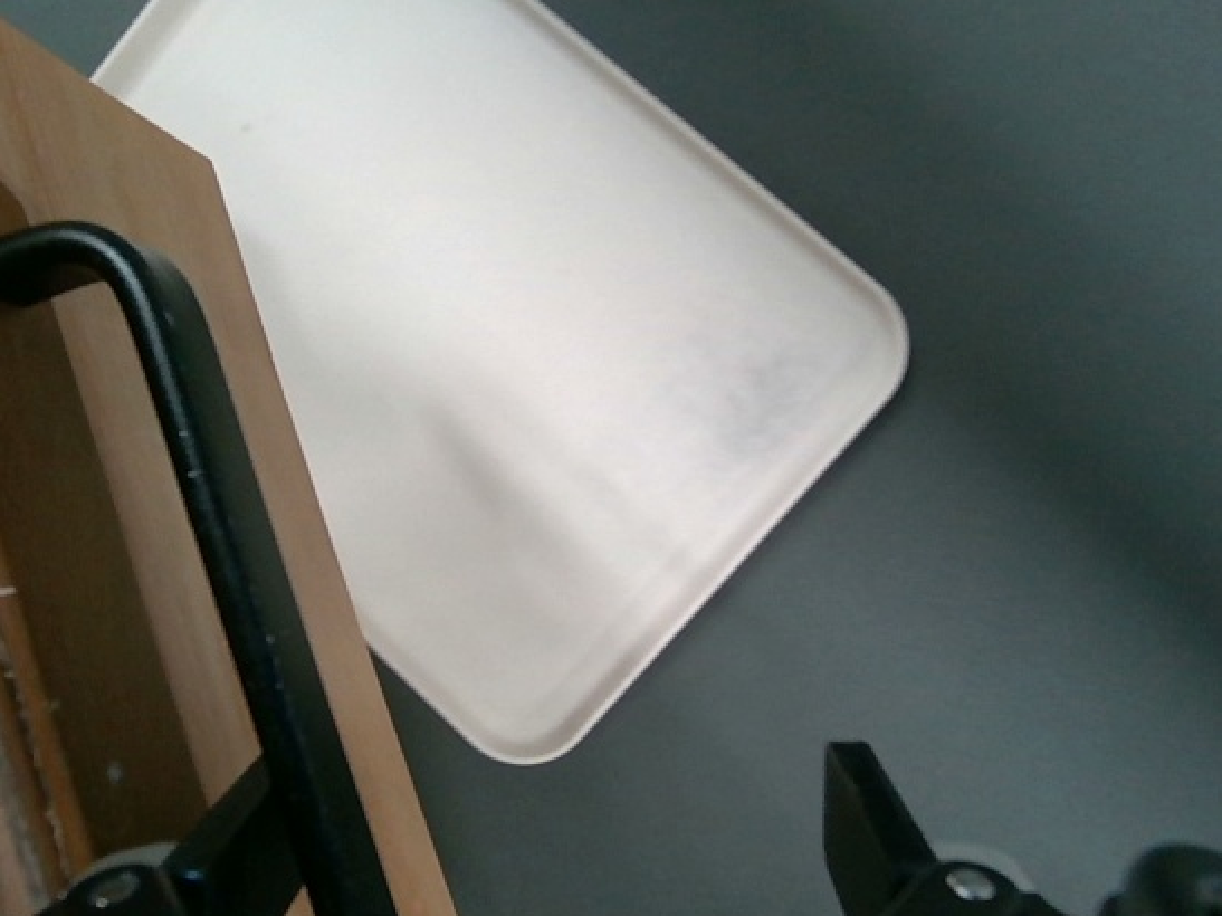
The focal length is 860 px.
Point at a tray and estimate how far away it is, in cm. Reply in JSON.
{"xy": [573, 360], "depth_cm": 39.0}
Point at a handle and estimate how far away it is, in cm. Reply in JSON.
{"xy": [41, 262], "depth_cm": 14.1}
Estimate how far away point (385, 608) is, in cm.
40.3
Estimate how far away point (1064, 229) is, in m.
0.36
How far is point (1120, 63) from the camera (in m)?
0.36
